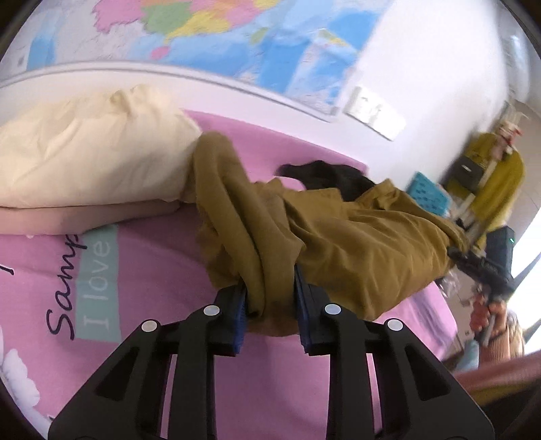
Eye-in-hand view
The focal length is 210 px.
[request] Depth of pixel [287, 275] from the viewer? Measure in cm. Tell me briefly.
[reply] Measured from the camera, pixel [287, 275] is 10.0 centimeters away.
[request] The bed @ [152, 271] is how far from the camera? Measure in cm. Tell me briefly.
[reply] Measured from the camera, the bed @ [152, 271] is 19.3 centimeters away.
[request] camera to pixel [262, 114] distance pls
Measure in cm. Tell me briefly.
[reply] The camera is separated from pixel [262, 114] by 43.5 centimeters.
